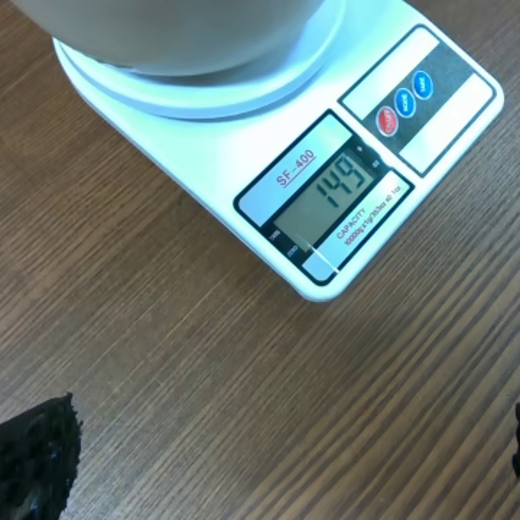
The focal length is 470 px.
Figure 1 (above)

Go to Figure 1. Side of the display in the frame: right.
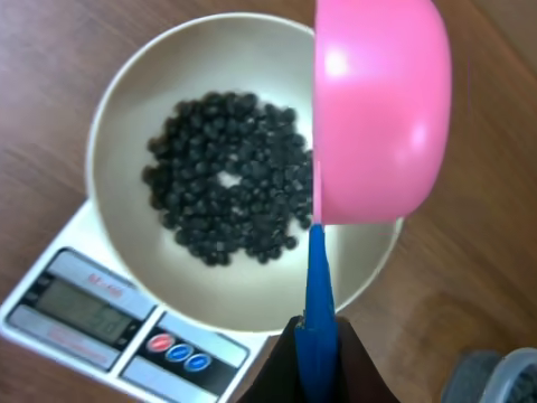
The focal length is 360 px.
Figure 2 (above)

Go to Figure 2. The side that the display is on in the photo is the left.
